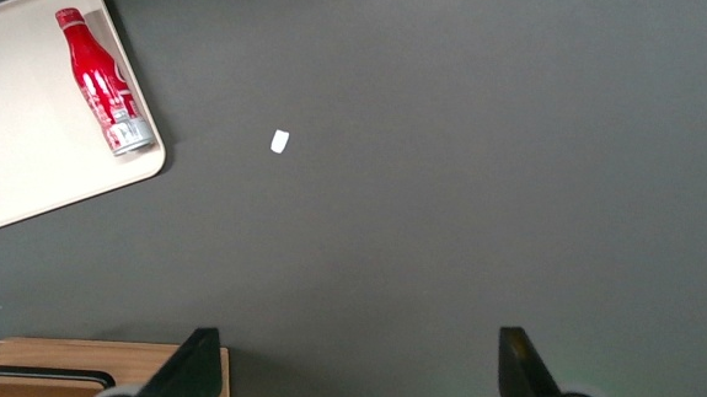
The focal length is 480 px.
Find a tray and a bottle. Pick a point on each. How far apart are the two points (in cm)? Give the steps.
Tray: pixel (33, 143), depth ≈ 64.2 cm
Bottle: pixel (102, 82), depth ≈ 58.6 cm
Gap in the image plane ≈ 14.7 cm
Depth gap = 64.2 − 58.6 = 5.6 cm
Total distance = √(gap in the image plane² + depth gap²) = √(14.7² + 5.6²) = 15.7 cm
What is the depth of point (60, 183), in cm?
65.1
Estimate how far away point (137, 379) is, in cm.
59.9
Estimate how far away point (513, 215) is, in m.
0.65
